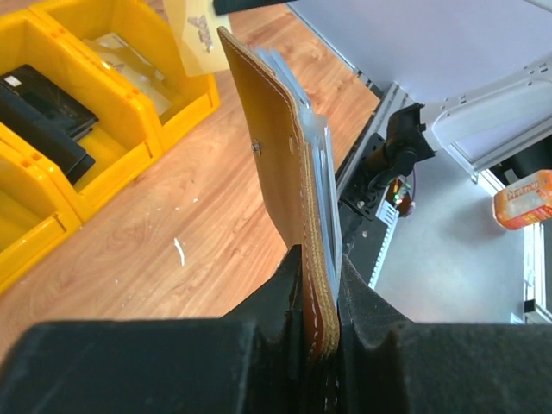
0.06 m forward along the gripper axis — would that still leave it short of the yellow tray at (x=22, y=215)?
Yes.

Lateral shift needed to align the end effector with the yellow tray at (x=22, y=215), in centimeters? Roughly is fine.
29 cm left.

